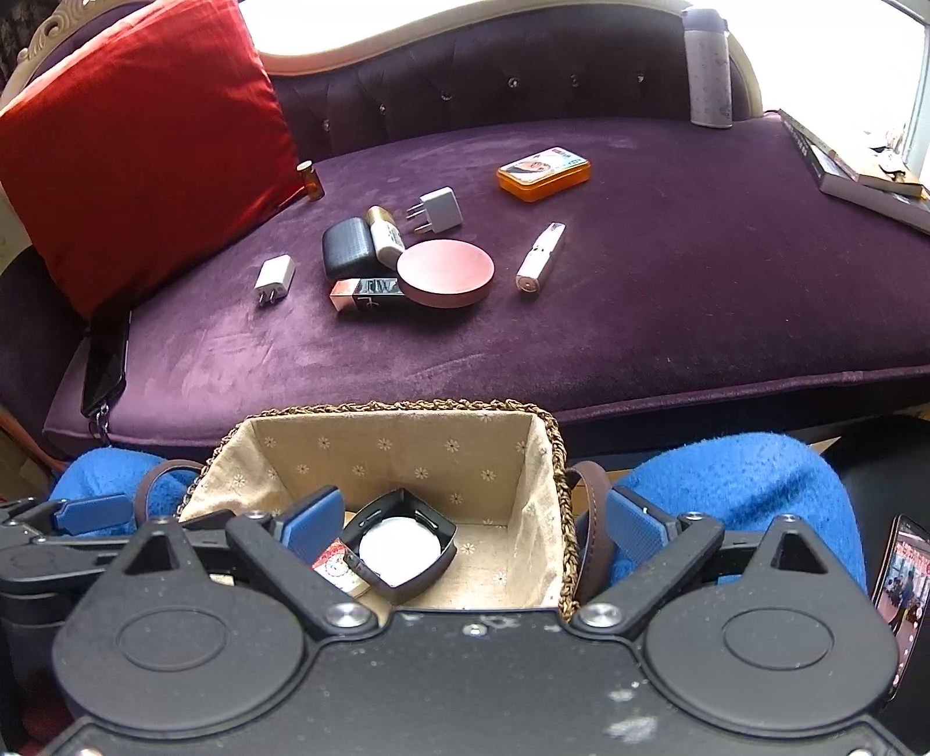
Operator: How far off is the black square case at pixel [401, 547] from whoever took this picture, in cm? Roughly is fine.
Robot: Close to 28 centimeters.
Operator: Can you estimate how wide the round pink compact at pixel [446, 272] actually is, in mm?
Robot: I'd estimate 72 millimeters.
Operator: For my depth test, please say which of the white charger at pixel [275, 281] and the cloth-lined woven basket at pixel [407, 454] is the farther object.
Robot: the white charger
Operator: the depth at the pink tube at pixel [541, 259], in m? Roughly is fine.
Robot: I'd estimate 0.31 meters.
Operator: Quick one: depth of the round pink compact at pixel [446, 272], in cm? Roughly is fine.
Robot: It's about 31 centimeters away.
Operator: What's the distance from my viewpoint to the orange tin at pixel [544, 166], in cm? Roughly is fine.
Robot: Roughly 39 centimeters from the viewpoint.
